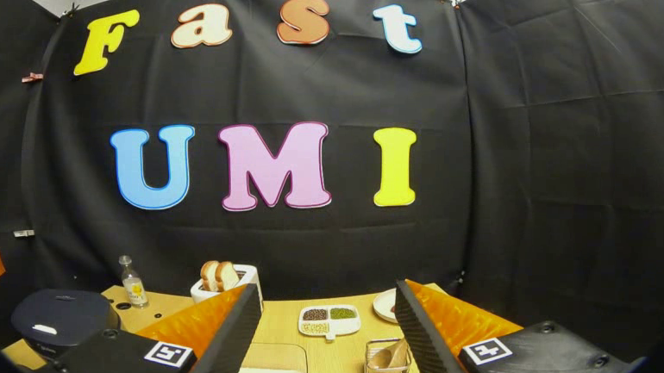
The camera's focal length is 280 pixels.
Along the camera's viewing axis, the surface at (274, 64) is 0.855 m out.
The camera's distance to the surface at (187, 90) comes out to 0.790 m.
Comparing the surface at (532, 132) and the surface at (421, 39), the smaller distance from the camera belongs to the surface at (532, 132).
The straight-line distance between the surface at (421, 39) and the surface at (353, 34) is 0.322 m.
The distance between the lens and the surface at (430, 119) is 0.997 m.
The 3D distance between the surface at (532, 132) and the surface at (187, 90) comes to 1.236 m.
